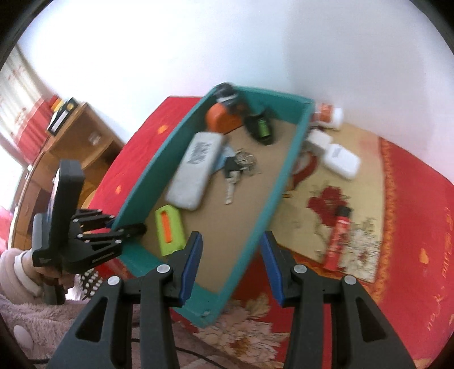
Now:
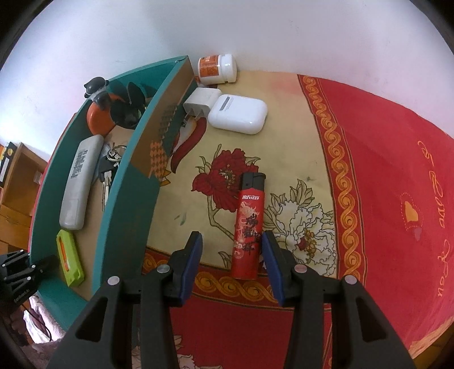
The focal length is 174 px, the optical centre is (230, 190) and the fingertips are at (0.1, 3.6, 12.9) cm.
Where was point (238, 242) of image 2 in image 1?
[332, 247]
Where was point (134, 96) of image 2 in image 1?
[268, 117]
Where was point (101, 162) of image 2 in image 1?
[226, 160]
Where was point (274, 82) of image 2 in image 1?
[363, 139]
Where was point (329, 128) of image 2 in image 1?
[391, 187]
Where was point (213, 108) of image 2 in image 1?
[328, 153]
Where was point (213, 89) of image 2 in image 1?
[325, 135]
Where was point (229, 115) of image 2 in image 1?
[337, 161]
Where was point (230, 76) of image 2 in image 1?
[337, 126]
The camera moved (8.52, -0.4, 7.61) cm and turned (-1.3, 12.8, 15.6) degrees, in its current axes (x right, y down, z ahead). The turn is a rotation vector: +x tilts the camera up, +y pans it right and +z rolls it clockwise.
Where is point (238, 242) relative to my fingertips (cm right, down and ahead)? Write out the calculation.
Match in image 1: (332, 247)
Lens distortion: too large to triangulate
Estimated depth ≈ 12.1 cm
Right of the camera = (x − centre x) × depth / focal length = (238 − 230) × 12.1 / 174 = 0.6 cm
Down from the camera = (y − centre y) × depth / focal length = (242 − 190) × 12.1 / 174 = 3.6 cm
Offset = (right, down, depth) − fingertips = (0.6, 3.6, 12.1) − (0.1, 3.6, 12.9) = (0.5, 0.0, -0.8) cm
Is that point where the fingertips would close? yes
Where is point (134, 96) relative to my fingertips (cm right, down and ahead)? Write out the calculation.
Match in image 1: (268, 117)
Lens distortion: too large to triangulate
Estimated depth ≈ 15.9 cm
Right of the camera ≈ -11.3 cm
Down from the camera ≈ -11.0 cm
Offset = (right, down, depth) − fingertips = (-11.3, -11.0, 15.9) − (0.1, 3.6, 12.9) = (-11.4, -14.6, 3.0) cm
Is that point where the fingertips would close? no
